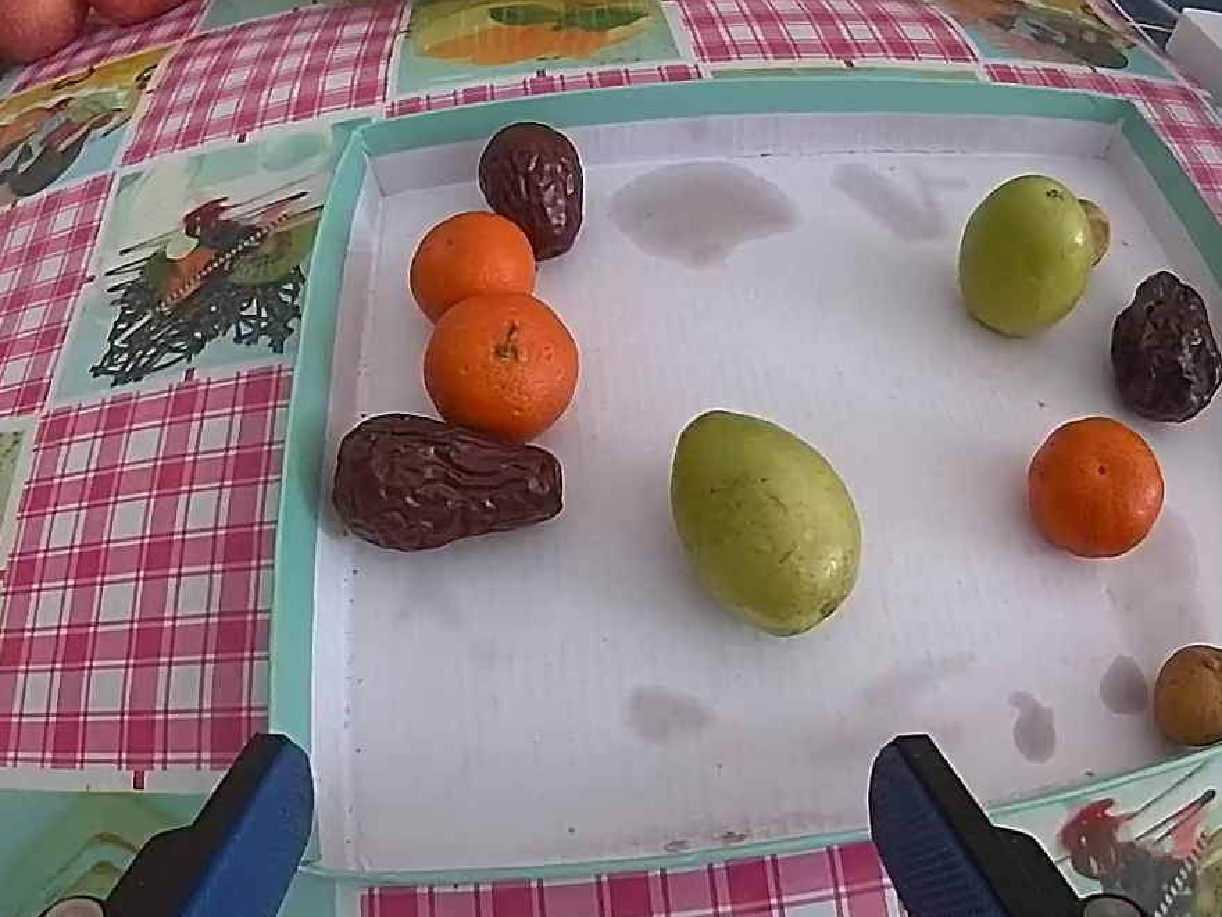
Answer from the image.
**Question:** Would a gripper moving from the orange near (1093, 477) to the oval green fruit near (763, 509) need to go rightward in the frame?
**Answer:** no

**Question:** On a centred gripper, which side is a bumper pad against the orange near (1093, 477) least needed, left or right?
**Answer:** left

